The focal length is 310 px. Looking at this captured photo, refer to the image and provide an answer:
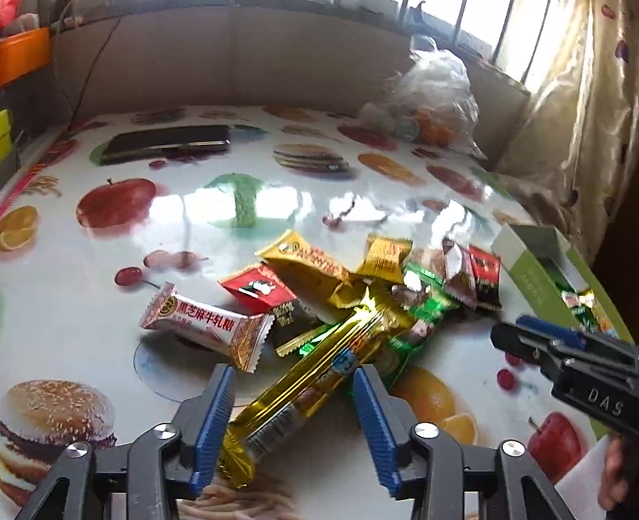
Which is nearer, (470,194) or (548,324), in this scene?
(548,324)

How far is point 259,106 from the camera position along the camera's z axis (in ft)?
1.632

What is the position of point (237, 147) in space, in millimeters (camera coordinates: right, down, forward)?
(-98, -142, 354)

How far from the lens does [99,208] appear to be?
0.748 feet

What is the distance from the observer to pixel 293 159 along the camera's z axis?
1.152 ft

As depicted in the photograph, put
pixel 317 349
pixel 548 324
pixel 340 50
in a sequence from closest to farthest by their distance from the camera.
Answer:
pixel 317 349
pixel 548 324
pixel 340 50

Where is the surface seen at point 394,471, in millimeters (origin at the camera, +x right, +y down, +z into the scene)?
(21, 54, 65)

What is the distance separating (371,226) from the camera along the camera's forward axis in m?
0.283

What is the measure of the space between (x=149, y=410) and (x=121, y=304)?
0.250 ft

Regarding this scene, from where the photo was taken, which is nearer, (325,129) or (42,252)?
(42,252)

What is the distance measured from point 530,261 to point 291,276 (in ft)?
0.786

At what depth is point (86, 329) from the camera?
147mm

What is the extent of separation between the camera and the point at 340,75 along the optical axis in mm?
527

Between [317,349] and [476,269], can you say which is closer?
[317,349]

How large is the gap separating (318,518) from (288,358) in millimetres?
92

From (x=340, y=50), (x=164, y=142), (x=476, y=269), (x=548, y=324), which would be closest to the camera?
(x=548, y=324)

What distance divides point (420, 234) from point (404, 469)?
0.254m

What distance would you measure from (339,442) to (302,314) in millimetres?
77

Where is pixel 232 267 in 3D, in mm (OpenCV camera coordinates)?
(-61, 5, 211)

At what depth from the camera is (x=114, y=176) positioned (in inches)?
10.61

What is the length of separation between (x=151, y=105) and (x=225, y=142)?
0.856ft

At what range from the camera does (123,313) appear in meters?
0.163

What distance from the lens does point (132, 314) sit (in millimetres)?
164
